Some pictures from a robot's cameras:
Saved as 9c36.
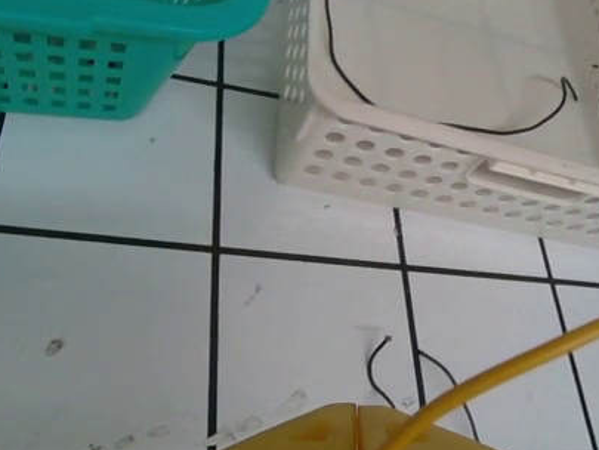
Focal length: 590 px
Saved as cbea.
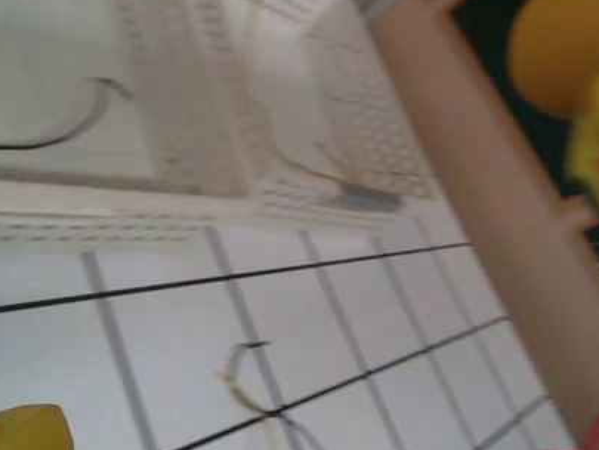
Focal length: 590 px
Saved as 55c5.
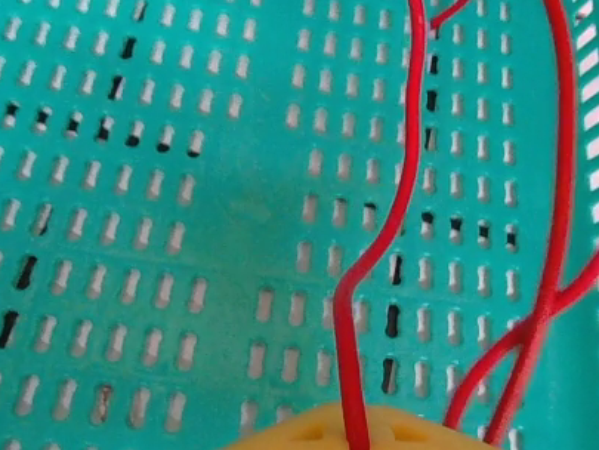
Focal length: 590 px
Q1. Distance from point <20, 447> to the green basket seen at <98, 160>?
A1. About 7.8 cm.

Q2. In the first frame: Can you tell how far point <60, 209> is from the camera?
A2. About 26.4 cm.

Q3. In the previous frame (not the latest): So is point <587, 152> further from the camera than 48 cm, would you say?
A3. No.

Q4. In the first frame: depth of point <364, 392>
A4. About 26.8 cm.

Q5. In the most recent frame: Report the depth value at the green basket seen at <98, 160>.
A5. About 17.3 cm.

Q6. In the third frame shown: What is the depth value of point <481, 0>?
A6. About 21.1 cm.

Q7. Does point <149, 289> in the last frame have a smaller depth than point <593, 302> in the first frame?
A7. Yes.

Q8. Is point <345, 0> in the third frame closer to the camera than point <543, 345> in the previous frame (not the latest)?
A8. Yes.

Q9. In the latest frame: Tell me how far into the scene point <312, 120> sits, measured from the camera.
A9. About 18.4 cm.

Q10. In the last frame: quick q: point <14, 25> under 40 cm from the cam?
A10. Yes.

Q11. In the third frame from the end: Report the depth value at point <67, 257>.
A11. About 25.5 cm.

